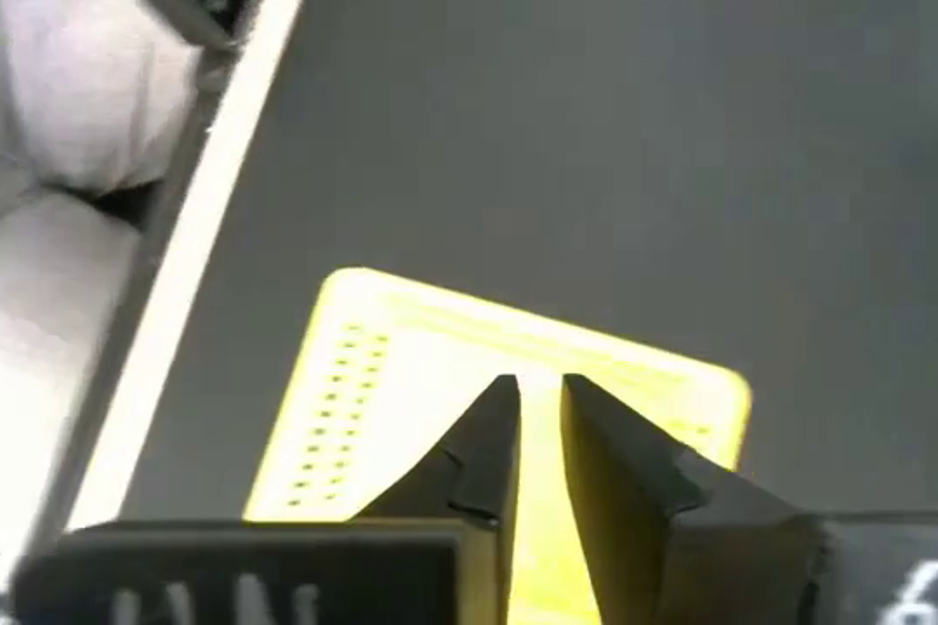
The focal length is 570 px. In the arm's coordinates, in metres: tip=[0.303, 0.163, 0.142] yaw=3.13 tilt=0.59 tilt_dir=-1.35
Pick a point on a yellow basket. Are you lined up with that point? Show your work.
Yellow basket: pixel (383, 400)
Going straight down, the gripper lands at: (574, 425)
Gap right in the image ~ -0.085 m
Gap up in the image ~ 0.011 m
Image right, in the arm's axes = (cos(yaw), sin(yaw)) = (cos(3.13), sin(3.13)) = (-1.000, 0.012)
Image up, in the arm's axes = (-sin(yaw), cos(yaw)) = (-0.012, -1.000)
Move = gap right * image right + gap up * image up = -0.085 * (-1.000, 0.012) + 0.011 * (-0.012, -1.000) = (0.085, -0.012) m
New position = tip + move = (0.303, 0.163) + (0.085, -0.012) = (0.388, 0.151) m
Length of the move = sqrt(0.085**2 + (-0.012)**2) = 0.086 m
Lined up (within 0.02 m)? 0.086 >= 0.02, so no
